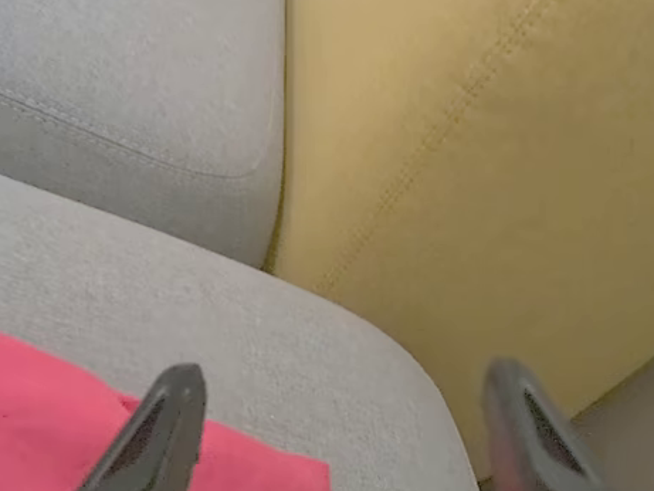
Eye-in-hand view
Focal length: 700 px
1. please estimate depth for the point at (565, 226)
Roughly 0.460 meters.
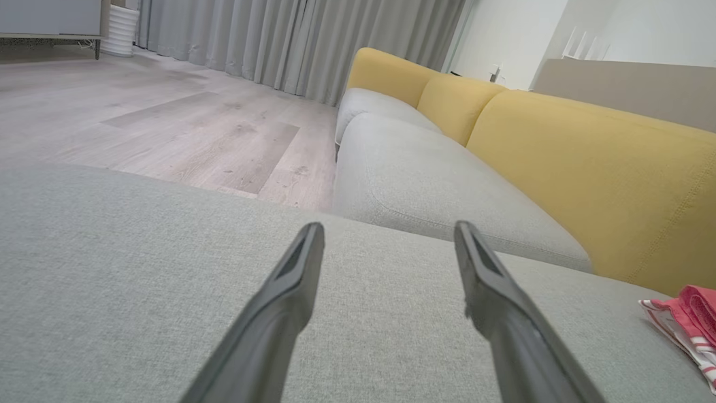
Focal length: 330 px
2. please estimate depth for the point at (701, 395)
Roughly 0.277 meters.
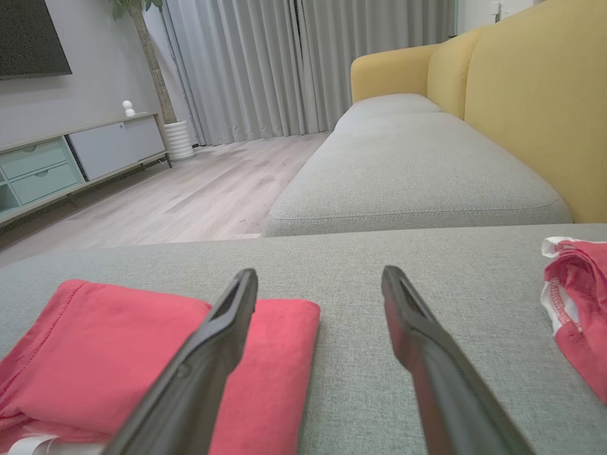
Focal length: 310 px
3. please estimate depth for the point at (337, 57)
Roughly 3.379 meters.
